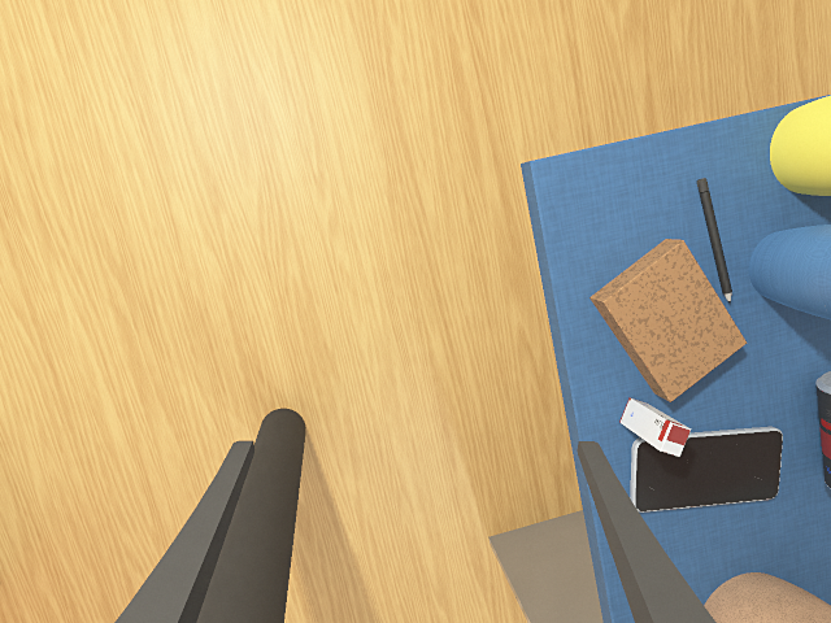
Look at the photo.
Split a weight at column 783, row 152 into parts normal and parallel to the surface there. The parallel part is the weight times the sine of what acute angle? 85 deg
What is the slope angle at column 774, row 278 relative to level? 84 deg
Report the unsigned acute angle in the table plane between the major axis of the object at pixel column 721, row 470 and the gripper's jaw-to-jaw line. 1 deg
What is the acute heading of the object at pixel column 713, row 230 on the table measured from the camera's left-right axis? 71 deg
